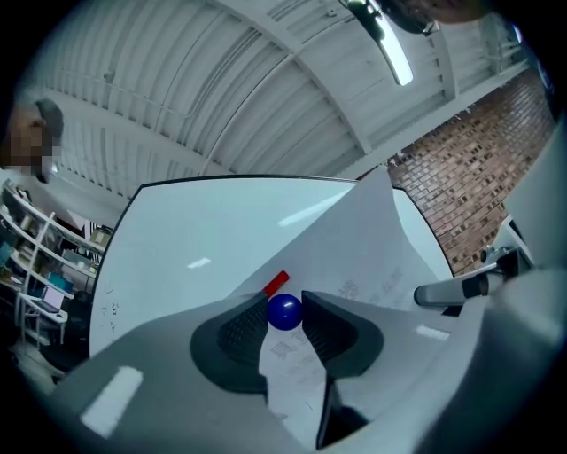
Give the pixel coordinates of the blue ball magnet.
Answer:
[283, 312]

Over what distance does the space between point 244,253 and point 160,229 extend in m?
0.25

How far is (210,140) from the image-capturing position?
1.25m

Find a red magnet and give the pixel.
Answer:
[277,282]

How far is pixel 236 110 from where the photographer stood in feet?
3.42

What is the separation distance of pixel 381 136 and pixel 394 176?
72.6cm

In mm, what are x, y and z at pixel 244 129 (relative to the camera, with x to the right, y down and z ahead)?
(-406, -1038, 1231)

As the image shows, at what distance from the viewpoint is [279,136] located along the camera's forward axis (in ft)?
4.36

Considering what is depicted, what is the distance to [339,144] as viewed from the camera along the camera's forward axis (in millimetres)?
1437

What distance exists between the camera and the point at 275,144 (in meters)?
1.40

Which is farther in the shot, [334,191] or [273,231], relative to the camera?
[334,191]

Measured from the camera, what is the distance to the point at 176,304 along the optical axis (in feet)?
0.66

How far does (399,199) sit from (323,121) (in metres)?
1.28

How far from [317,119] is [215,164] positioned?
51.61 inches

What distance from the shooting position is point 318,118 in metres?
1.18

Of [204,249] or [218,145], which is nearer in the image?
[204,249]

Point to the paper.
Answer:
(376,256)

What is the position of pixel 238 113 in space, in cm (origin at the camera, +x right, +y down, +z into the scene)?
(-44.0, -112.8, 107.3)

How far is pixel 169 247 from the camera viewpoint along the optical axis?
0.864 ft

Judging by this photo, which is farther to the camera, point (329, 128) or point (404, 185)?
point (329, 128)
